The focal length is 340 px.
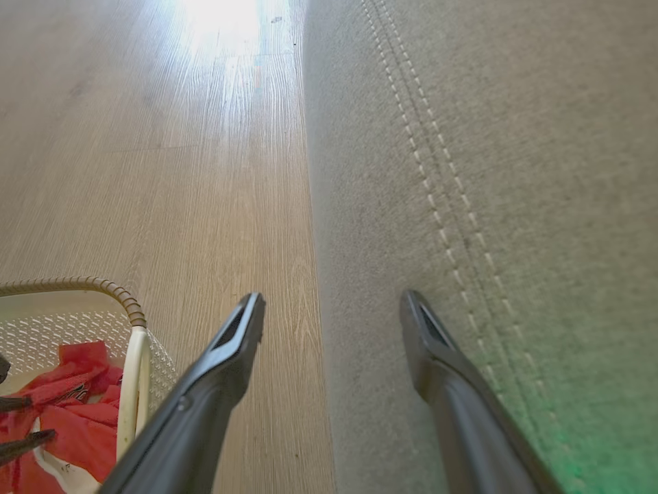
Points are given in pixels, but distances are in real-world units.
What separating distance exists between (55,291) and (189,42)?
74.5 centimetres

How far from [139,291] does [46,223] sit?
21.9cm

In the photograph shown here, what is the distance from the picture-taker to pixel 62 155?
0.593m

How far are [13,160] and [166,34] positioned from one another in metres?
0.471

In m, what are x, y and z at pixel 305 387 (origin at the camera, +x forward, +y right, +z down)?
(0.383, -0.027, 0.160)

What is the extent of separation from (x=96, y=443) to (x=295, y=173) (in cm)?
42.9

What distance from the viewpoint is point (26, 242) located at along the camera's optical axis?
0.492 meters

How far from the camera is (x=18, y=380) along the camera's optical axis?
1.195ft

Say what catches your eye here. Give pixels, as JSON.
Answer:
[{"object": "grey-blue seat", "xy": [575, 172]}]

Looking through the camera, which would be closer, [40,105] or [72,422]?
[72,422]

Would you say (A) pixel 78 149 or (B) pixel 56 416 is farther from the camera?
(A) pixel 78 149

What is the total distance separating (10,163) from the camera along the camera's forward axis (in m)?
0.584

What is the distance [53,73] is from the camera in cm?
73.7

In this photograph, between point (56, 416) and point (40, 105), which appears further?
point (40, 105)

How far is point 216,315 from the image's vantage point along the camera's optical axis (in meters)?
0.427

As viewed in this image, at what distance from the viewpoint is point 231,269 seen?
46.4 cm

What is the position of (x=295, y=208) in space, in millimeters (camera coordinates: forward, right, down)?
(523, -51, -59)

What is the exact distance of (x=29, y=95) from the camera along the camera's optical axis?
692 mm
